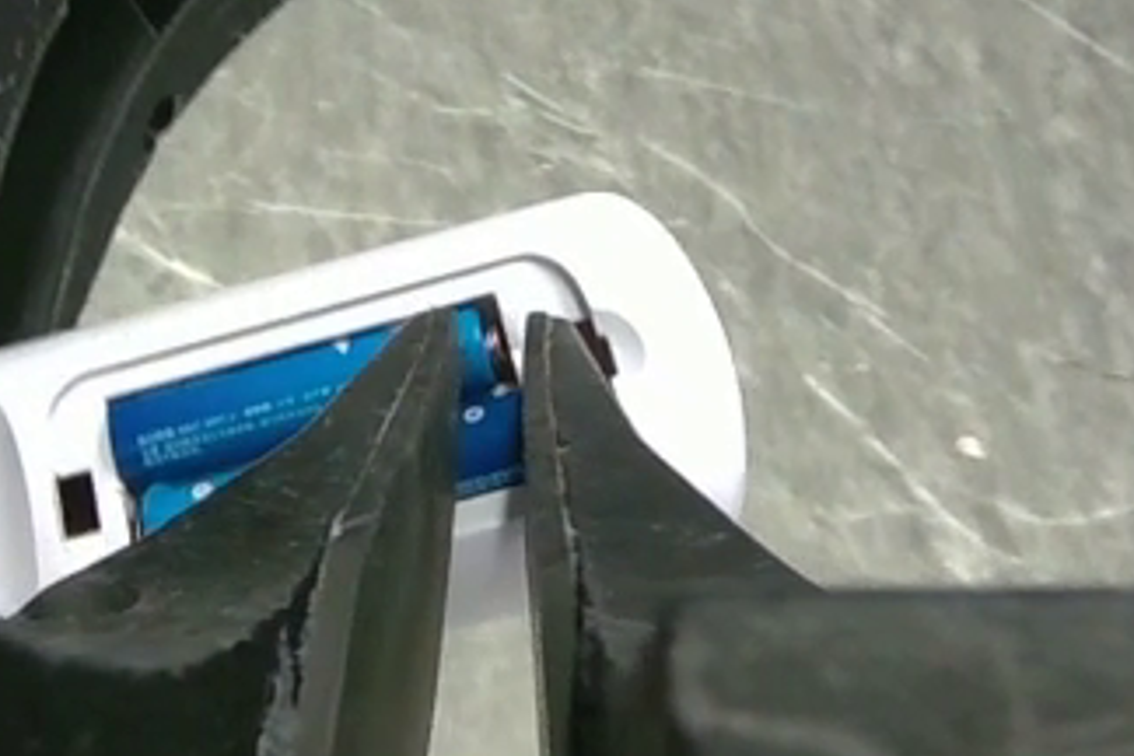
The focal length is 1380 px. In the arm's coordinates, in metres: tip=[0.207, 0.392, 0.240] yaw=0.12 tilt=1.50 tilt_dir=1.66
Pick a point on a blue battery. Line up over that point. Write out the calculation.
Blue battery: at (246, 404)
Spot straight below the gripper: (456, 388)
Gap right in the image ~ -0.022 m
Gap up in the image ~ -0.003 m
Image right, in the arm's axes = (cos(yaw), sin(yaw)) = (cos(0.12), sin(0.12)) = (0.993, 0.120)
Image up, in the arm's axes = (-sin(yaw), cos(yaw)) = (-0.120, 0.993)
Move = gap right * image right + gap up * image up = -0.022 * (0.993, 0.120) + (-0.003) * (-0.120, 0.993) = (-0.021, -0.006) m
Target = tip + move = (0.207, 0.392) + (-0.021, -0.006) = (0.186, 0.386) m
Distance to move = sqrt((-0.021)**2 + (-0.006)**2) = 0.022 m
Already lined up (within 0.02 m)? 0.022 >= 0.02, so no
